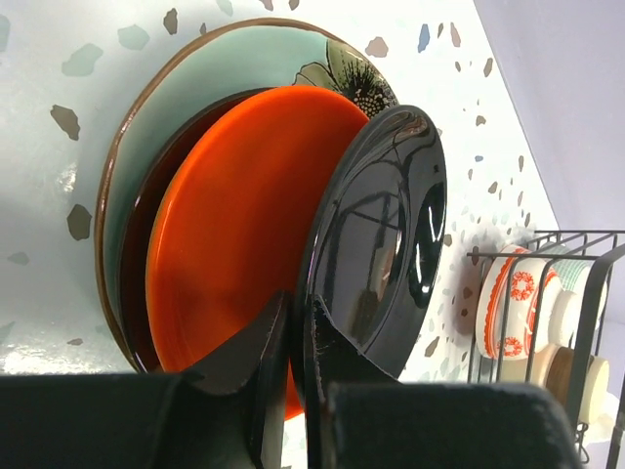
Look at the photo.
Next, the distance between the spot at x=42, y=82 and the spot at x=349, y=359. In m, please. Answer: 0.142
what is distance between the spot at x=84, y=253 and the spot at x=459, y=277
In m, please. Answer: 0.313
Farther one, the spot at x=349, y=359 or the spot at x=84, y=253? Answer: spot at x=84, y=253
